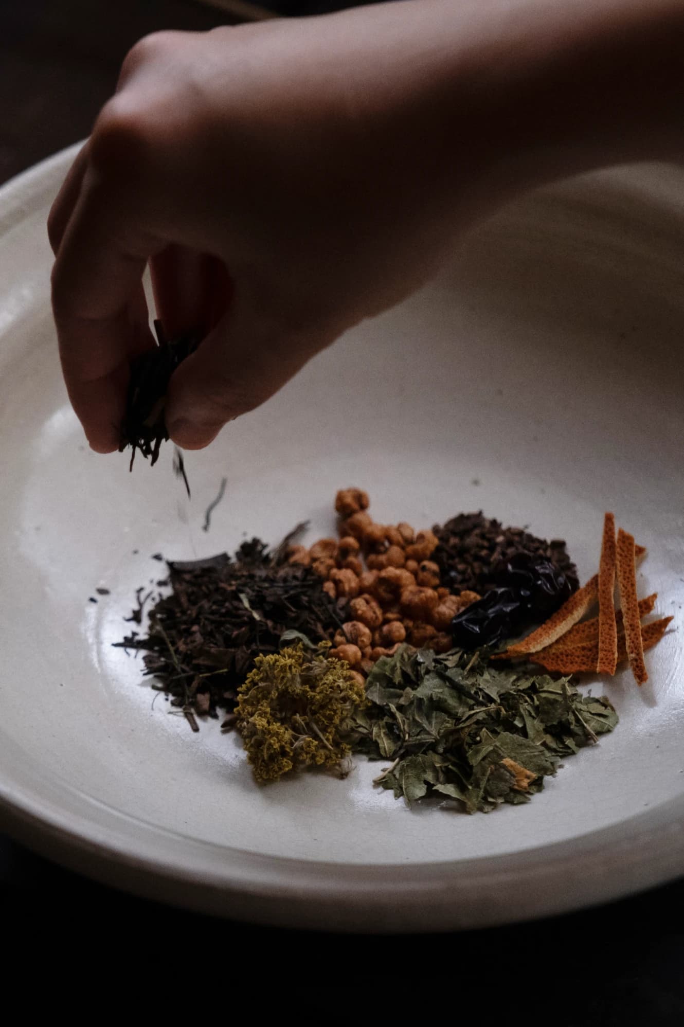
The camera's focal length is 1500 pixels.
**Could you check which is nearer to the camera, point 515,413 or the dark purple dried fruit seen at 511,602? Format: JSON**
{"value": "dark purple dried fruit seen at 511,602"}

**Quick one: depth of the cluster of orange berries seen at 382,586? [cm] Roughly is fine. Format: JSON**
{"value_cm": 49}

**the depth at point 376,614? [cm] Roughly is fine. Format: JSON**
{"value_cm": 48}

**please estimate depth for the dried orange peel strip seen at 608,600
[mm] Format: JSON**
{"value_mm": 463}

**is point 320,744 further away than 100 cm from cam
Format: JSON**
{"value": false}

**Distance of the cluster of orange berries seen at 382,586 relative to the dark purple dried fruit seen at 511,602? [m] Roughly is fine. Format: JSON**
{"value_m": 0.04}

